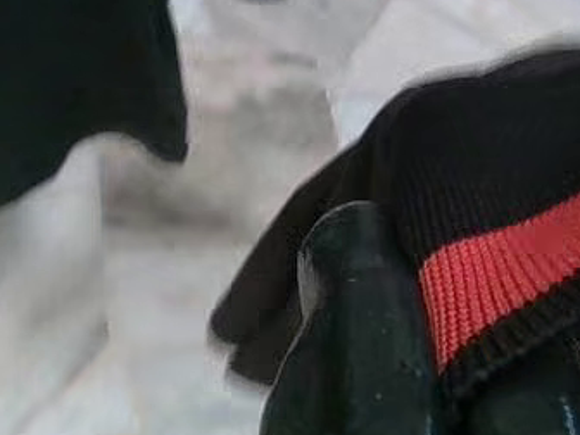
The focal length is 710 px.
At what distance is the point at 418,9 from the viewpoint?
1045 mm

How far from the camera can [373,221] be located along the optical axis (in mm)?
79

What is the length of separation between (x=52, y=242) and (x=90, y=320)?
0.378ft

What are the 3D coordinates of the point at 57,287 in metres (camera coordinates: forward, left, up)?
(0.847, 0.269, -0.081)

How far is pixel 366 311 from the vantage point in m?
0.07

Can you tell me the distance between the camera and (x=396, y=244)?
76 millimetres

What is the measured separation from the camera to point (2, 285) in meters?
0.85

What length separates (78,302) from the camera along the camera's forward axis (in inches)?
32.97

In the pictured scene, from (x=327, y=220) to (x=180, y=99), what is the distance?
2.141ft

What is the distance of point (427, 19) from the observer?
1034 mm

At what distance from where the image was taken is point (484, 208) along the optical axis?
0.08 m

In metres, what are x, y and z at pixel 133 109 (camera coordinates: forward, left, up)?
(0.725, 0.159, 0.111)

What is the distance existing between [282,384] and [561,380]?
0.03 m

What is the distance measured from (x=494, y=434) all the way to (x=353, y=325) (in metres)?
0.01

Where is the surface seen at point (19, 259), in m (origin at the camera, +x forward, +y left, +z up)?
(0.865, 0.320, -0.050)

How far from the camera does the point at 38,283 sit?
85.1cm
